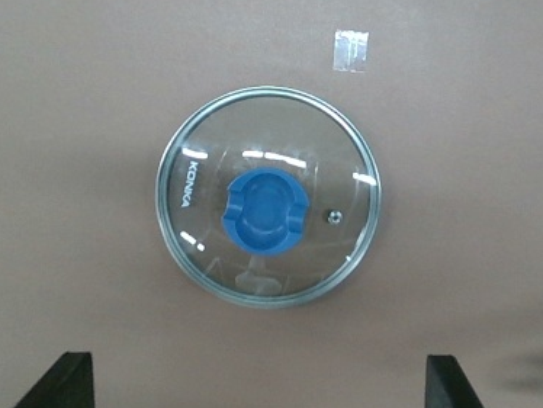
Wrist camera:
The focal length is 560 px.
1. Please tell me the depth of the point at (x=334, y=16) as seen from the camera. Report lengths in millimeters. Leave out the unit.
407
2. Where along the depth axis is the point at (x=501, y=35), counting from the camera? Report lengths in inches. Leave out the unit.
15.9
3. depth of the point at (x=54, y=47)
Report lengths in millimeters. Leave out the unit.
422
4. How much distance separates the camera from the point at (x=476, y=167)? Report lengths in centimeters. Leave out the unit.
42.5
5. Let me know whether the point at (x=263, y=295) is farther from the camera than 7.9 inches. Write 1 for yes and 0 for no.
1
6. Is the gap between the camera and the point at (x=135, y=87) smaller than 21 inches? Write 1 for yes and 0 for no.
1
